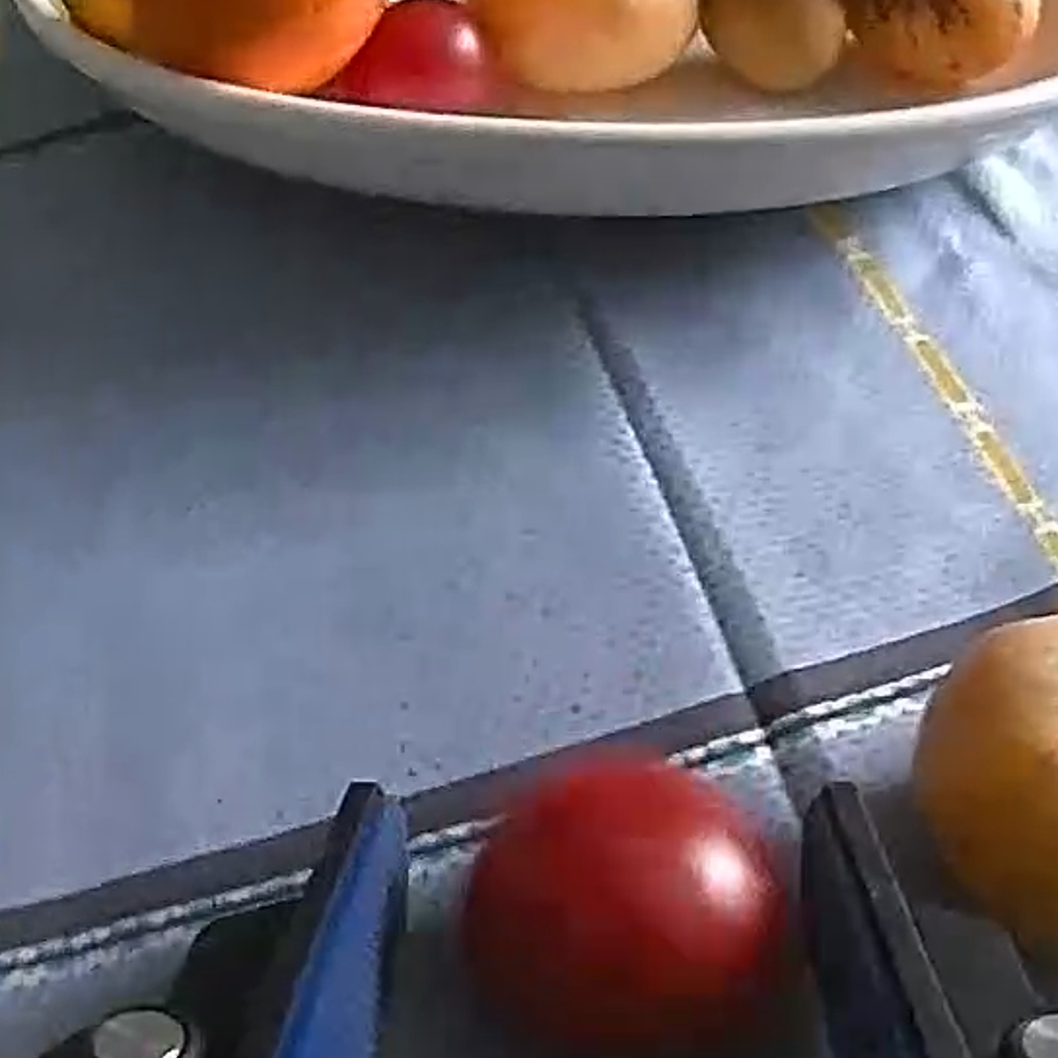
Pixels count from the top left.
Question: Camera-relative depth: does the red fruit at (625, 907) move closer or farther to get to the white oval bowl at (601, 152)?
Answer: farther

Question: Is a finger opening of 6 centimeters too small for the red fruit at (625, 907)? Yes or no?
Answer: No

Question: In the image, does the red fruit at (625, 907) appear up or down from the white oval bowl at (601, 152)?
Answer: down

